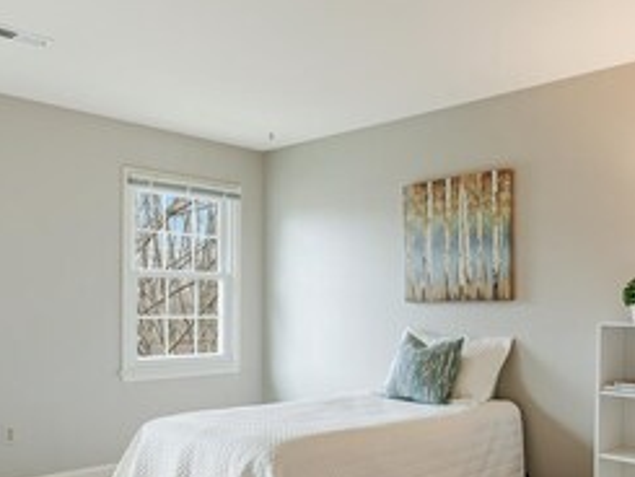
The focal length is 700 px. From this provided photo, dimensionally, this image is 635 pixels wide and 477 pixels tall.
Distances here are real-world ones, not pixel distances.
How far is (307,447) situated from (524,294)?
1.86 m

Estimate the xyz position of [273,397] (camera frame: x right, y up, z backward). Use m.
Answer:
(-0.35, -1.28, -5.42)

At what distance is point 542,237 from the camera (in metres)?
3.98

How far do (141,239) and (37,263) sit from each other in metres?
0.78

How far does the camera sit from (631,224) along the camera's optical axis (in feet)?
11.9

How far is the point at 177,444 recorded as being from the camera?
2.99 meters

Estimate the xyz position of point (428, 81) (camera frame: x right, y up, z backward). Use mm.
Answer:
(622, 840, -4033)

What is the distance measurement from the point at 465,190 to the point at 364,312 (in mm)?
1103

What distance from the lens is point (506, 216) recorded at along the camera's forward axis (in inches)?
162

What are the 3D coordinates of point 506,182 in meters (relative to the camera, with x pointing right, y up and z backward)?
(1.10, 0.30, -4.14)

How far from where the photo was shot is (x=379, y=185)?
4.83m

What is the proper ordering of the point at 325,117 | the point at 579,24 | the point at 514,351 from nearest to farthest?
the point at 579,24, the point at 514,351, the point at 325,117

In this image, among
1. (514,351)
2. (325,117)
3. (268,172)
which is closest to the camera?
(514,351)

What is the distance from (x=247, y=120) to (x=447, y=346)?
2.04m

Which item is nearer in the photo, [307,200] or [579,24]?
[579,24]

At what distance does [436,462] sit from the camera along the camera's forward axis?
10.8ft

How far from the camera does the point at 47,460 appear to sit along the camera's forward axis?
14.0 ft

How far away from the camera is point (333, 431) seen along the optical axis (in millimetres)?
2901

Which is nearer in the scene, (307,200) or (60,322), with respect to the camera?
(60,322)

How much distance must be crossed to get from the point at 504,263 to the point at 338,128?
5.21 ft

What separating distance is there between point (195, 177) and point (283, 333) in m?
1.33

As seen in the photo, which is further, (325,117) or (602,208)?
(325,117)

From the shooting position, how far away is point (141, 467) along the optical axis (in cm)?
313
